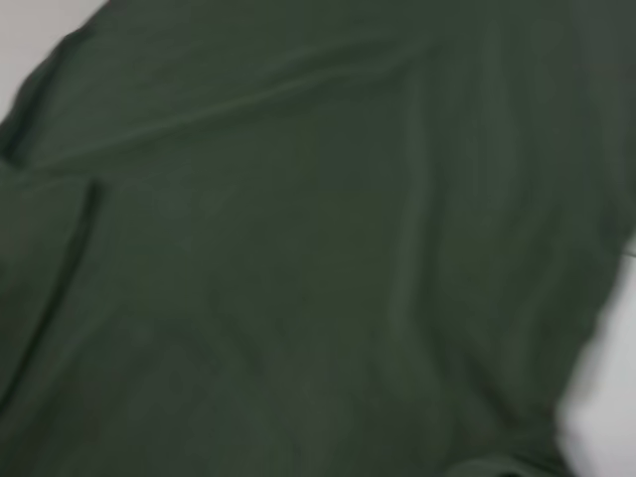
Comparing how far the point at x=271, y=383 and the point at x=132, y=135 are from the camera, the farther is the point at x=132, y=135.
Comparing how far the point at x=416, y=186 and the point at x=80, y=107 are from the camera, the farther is the point at x=80, y=107.
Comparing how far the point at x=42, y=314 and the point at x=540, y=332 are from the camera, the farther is the point at x=42, y=314.
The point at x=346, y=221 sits 40.1cm from the camera.
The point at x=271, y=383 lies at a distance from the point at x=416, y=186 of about 16.2cm.
